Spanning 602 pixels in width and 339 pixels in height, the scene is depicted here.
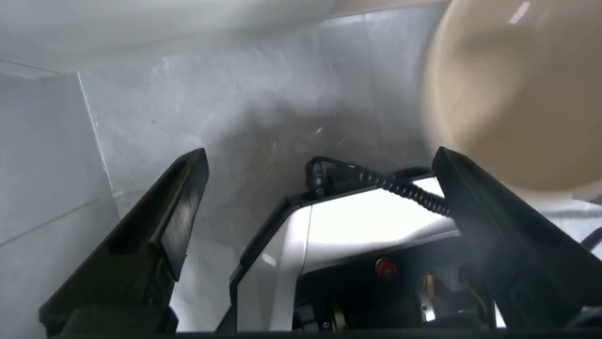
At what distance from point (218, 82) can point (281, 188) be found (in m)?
0.244

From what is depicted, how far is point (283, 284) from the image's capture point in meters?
0.427

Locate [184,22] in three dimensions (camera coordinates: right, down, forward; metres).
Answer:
(-0.124, -0.162, 0.328)

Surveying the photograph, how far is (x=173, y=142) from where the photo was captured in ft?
1.950

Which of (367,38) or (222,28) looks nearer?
(222,28)

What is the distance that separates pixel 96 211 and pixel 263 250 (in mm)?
338

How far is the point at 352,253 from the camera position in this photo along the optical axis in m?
0.424

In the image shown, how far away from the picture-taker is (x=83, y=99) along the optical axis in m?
0.553

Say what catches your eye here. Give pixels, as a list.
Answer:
- bowl (517, 93)

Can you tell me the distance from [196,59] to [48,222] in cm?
34.9

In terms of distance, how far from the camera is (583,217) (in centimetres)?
68.7

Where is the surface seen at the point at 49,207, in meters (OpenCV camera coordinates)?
(-0.360, 0.051, 0.436)

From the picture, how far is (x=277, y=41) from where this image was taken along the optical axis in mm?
569

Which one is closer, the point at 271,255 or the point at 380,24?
the point at 271,255

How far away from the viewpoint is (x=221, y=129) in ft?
1.964

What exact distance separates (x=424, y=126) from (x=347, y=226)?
0.358 metres

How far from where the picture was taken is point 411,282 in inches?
17.87
